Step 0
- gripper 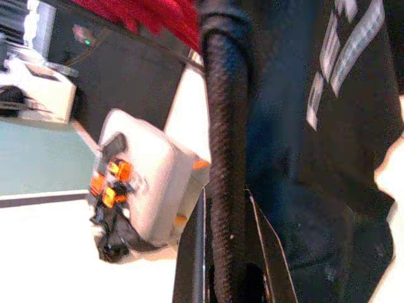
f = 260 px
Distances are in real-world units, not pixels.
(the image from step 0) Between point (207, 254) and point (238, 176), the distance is 2.2 centimetres.
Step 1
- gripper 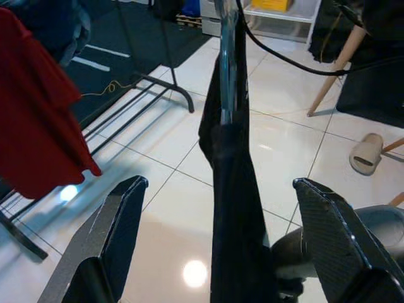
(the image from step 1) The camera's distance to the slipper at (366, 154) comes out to 121.4 centimetres.
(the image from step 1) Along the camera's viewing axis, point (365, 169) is 117.8 centimetres out.
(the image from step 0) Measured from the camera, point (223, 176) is 6.2 centimetres away.
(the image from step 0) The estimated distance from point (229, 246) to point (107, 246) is 114.8 centimetres.
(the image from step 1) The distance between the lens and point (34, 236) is 102.0 centimetres.
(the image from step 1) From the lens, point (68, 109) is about 79.7 centimetres away.
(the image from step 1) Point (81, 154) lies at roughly 91.0 centimetres from the camera.
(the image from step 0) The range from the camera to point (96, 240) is 109.0 centimetres.
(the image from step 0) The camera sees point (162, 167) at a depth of 100.6 centimetres.
